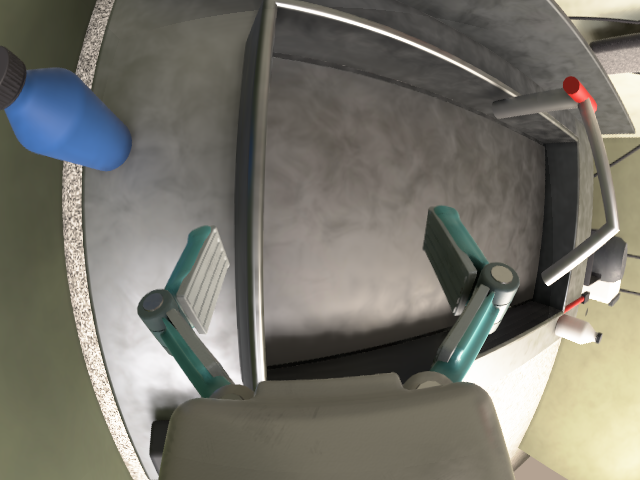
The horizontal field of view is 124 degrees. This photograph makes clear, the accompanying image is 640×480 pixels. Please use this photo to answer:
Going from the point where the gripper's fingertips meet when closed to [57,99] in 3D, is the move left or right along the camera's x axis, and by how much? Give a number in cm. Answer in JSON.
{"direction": "left", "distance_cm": 18.4}

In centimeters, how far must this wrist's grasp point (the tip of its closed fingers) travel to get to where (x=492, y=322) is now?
8.2

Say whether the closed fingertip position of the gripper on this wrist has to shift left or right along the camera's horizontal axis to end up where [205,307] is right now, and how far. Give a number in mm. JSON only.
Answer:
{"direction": "left", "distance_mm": 47}

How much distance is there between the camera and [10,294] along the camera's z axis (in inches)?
20.50

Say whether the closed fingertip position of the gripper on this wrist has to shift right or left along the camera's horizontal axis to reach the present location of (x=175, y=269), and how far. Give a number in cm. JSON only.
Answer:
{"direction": "left", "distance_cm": 5.9}

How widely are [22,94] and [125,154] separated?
230 millimetres

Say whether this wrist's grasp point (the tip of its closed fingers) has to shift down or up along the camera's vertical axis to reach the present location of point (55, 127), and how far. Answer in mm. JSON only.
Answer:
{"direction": "up", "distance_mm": 79}

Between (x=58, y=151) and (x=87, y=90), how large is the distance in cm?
5.5

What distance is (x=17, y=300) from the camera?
0.56m

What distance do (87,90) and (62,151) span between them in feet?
0.18

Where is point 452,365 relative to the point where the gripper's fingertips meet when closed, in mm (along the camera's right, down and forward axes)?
(36, 37, -64)

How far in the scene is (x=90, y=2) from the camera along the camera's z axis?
0.73 metres

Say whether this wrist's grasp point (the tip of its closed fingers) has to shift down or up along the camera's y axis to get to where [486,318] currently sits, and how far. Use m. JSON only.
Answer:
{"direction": "down", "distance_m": 0.027}

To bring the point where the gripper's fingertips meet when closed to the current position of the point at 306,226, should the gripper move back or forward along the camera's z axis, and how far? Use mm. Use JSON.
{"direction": "forward", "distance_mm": 299}

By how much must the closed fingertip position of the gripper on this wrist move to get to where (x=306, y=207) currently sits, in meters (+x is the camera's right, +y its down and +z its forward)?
(-0.021, -0.046, 0.295)

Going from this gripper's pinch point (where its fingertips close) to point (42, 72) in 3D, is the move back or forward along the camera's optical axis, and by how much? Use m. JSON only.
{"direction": "back", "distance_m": 0.022}

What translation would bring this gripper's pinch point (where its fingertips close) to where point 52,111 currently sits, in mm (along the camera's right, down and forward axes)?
(-186, -87, -5)

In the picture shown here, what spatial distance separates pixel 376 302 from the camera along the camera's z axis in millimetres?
505

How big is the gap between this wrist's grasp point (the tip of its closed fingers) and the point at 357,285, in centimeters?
36.2

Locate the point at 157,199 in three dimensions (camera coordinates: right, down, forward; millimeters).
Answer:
(-222, -55, 361)
